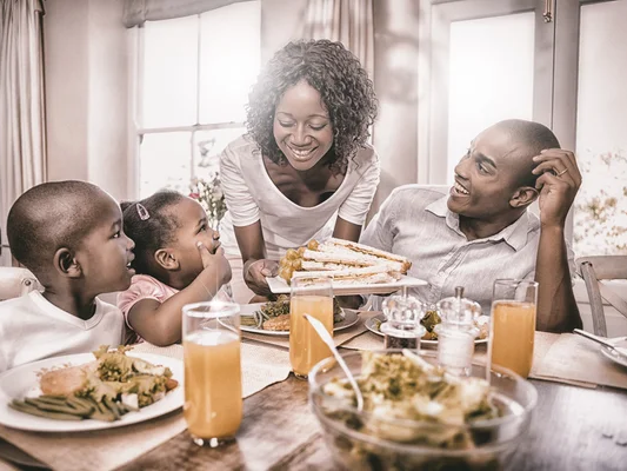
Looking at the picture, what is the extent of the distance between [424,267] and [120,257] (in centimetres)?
112

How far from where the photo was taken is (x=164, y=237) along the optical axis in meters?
1.59

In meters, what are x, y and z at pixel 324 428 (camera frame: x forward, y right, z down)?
(0.59, 0.01, 0.21)

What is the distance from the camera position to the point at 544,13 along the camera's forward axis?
2.36 meters

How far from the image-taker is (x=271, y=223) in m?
2.35

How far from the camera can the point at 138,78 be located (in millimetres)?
3528

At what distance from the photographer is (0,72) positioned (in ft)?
12.2

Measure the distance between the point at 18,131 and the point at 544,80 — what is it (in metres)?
3.36

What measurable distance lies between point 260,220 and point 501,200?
100cm

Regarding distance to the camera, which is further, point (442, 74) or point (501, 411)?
point (442, 74)

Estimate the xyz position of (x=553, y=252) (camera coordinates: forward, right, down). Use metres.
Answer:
(1.60, 0.72, 0.05)

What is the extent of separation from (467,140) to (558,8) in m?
0.68

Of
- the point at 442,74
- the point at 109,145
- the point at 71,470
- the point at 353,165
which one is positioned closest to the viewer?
the point at 71,470

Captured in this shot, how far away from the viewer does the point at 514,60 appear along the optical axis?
2.50 m

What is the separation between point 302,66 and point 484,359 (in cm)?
133

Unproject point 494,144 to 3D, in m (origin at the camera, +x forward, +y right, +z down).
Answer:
(1.76, 0.60, -0.30)

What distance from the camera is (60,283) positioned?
1224 mm

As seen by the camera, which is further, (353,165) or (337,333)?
(353,165)

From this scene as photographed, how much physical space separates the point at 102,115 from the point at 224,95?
2.91 feet

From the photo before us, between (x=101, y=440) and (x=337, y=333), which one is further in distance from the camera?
(x=337, y=333)

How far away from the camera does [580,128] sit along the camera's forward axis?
7.74ft

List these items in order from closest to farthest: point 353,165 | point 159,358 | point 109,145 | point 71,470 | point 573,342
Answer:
point 71,470, point 159,358, point 573,342, point 353,165, point 109,145

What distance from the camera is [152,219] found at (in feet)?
5.23
